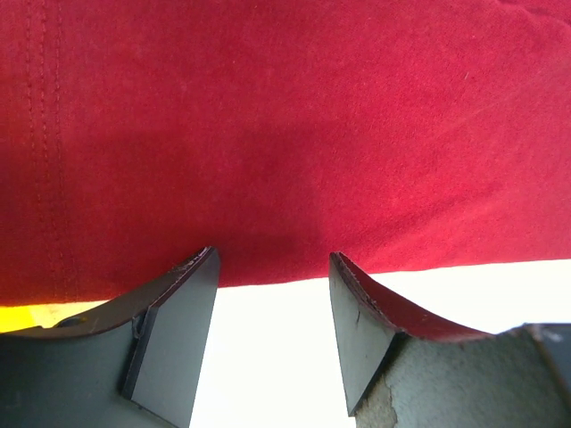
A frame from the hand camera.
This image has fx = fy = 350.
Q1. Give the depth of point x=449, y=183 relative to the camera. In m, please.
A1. I'd estimate 0.175 metres.

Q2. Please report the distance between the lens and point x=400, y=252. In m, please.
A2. Roughly 0.184 metres from the viewpoint.

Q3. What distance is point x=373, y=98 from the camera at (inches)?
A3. It's roughly 5.5 inches from the lens.

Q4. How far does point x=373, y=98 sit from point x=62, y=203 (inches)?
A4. Just about 4.8 inches.

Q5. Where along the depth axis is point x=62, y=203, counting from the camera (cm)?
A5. Around 11.7 centimetres.

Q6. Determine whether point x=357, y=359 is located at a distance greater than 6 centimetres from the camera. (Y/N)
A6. Y

